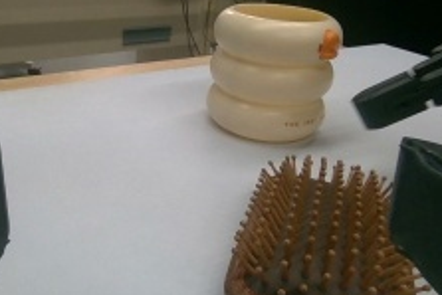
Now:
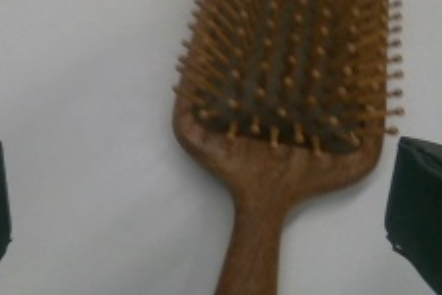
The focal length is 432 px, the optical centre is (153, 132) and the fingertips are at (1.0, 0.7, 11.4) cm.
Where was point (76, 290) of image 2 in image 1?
out of view
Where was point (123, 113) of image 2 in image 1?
[176, 281]
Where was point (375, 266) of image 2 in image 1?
out of view
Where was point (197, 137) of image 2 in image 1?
out of view
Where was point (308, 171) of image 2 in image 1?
out of view
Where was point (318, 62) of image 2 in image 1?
[354, 256]
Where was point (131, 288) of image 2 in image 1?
out of view
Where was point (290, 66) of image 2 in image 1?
[330, 256]
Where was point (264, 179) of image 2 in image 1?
out of view
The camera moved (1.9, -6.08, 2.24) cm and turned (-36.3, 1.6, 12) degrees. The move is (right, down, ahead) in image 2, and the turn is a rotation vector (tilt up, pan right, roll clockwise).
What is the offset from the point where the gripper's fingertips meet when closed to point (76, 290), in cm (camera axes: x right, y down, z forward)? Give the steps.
In image 1: out of view, so can't triangulate
Estimated depth ~ 16.0 cm
Right of the camera = (x - centre x) * depth / focal length = (76 - 153) * 16.0 / 432 = -2.9 cm
Down from the camera = (y - centre y) * depth / focal length = (290 - 132) * 16.0 / 432 = 5.9 cm
Offset = (right, down, depth) - fingertips = (-2.9, 5.9, 16.0) - (1.0, 0.7, 11.4) = (-3.9, 5.2, 4.6) cm
If I closed now, would that point be between the fingertips? no
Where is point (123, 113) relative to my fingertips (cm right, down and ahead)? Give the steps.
In image 1: (176, 281)
Lens distortion: small
With the camera's turn undone = (176, 281) rotated by (36.3, -1.6, -12) degrees = (164, -7)
Shift in y = -7 - 113 = -120 px
Pixels from centre = -7 - 132 = -139 px
Depth = (focal length * move down - pixels from centre * move ahead) / shift = (432 * (-6.08) - (-139) * 2.24) / (-120) = (-2626.56 - (-311.36)) / (-120) = -2315.2 / (-120) = 19.3 cm
Right of the camera = (x - centre x) * depth / focal length = (123 - 153) * 19.3 / 432 = -1.3 cm
Down from the camera = (y - centre y) * depth / focal length = (113 - 132) * 19.3 / 432 = -0.8 cm
Offset = (right, down, depth) - fingertips = (-1.3, -0.8, 19.3) - (1.0, 0.7, 11.4) = (-2.3, -1.5, 7.9) cm
If I closed now, would that point be between the fingertips? no
